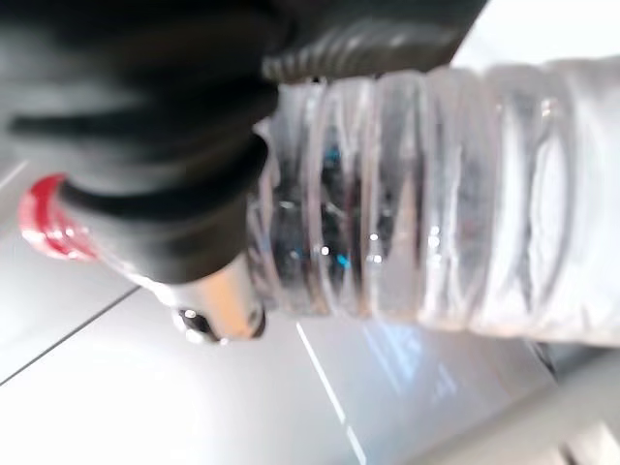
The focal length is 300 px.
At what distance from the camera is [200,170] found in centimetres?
6.9

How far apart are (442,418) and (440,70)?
364 mm

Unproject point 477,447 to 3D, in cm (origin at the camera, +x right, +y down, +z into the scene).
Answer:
(17.9, 19.6, 30.1)

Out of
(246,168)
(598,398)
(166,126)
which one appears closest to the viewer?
(166,126)

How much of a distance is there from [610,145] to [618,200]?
0.023 meters

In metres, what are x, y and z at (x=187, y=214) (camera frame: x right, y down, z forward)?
(-0.025, -0.008, 0.072)

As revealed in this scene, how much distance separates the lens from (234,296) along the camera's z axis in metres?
0.101

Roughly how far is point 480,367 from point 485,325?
29.7 centimetres

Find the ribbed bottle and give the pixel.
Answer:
(436, 232)

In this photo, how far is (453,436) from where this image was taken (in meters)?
0.330

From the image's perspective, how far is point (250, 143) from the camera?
0.086 meters

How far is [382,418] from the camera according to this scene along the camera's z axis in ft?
1.190

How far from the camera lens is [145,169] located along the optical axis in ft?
0.206

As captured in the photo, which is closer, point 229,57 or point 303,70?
point 229,57

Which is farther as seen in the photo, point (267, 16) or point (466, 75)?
point (466, 75)

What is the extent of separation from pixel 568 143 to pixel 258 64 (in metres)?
0.082

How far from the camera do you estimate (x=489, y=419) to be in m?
0.323

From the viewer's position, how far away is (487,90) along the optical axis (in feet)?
0.292
